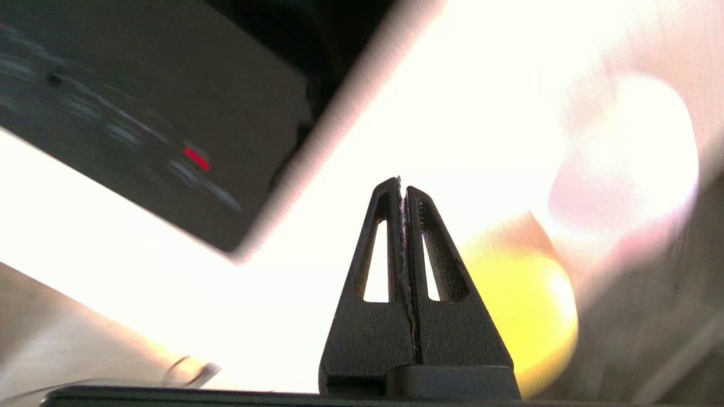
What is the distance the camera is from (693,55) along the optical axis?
280 millimetres

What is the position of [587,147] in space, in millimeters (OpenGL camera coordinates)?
(183, 50, -300)

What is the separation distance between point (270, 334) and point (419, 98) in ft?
0.805

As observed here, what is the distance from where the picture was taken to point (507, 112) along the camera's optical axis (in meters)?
0.285

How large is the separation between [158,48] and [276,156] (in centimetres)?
11.0

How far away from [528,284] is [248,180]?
249 millimetres

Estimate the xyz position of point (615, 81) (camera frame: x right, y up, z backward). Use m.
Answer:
(0.195, 0.098, -0.282)

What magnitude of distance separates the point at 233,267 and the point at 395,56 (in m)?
0.215

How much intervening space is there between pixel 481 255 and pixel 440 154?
0.098 meters

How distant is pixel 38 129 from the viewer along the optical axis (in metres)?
0.263

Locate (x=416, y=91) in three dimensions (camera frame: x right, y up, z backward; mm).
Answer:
(40, 88, -278)

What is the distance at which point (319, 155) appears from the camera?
29.1 cm

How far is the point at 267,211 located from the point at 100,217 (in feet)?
0.430

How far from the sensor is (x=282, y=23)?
0.839ft

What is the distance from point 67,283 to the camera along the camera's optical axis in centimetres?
30.4

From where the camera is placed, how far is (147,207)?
0.289m

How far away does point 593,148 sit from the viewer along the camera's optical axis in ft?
0.984

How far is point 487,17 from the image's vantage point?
260 mm
